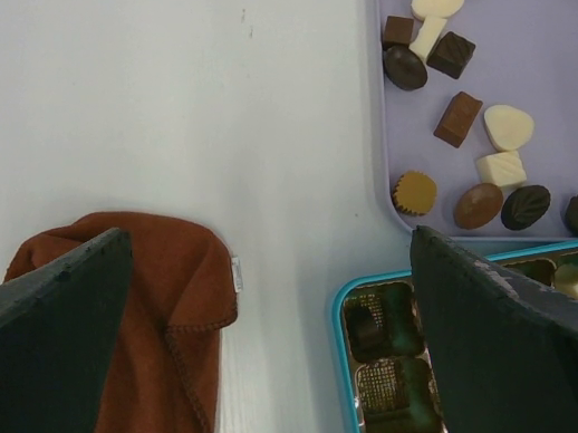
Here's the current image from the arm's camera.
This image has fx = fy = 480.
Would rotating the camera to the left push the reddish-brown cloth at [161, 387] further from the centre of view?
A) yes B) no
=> B) no
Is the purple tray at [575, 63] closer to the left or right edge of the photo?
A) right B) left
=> A) right
